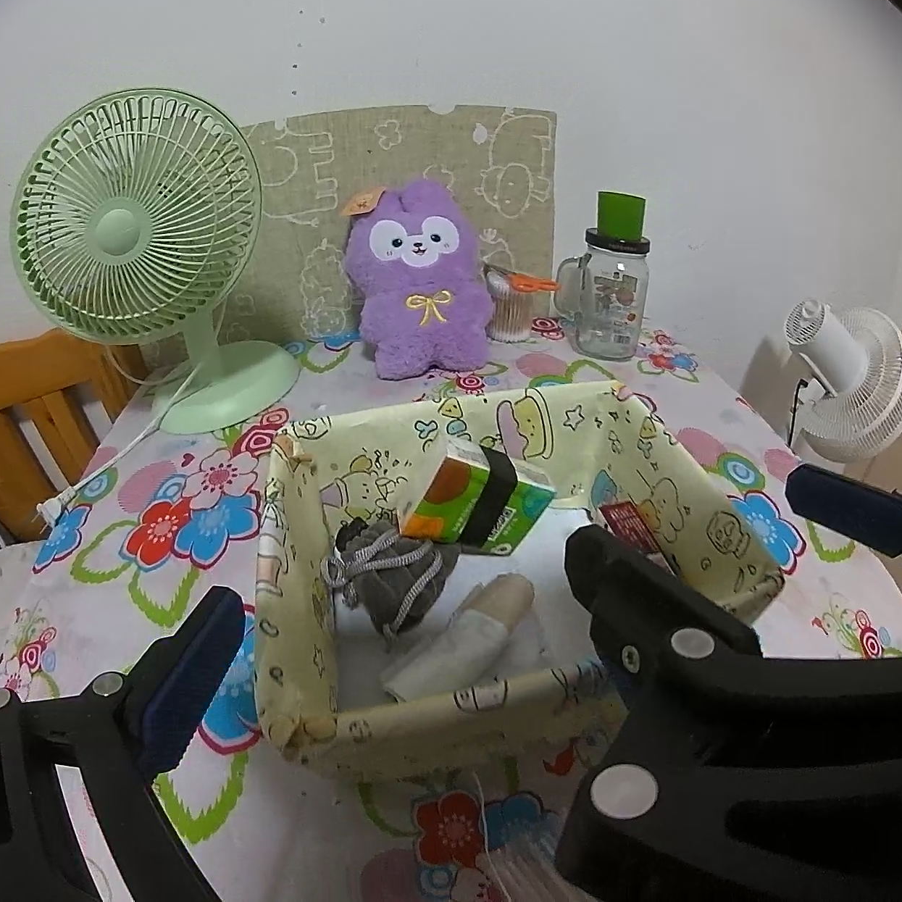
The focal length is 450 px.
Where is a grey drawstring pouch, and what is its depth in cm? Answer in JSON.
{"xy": [393, 577], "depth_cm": 21.6}
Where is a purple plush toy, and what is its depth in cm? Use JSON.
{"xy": [419, 280], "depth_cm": 40.5}
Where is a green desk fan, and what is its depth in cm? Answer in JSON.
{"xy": [143, 243], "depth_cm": 24.9}
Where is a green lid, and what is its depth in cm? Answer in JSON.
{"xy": [621, 216], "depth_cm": 36.6}
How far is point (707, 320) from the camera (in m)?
0.589
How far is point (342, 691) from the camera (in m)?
0.202
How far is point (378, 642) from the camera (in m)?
0.222
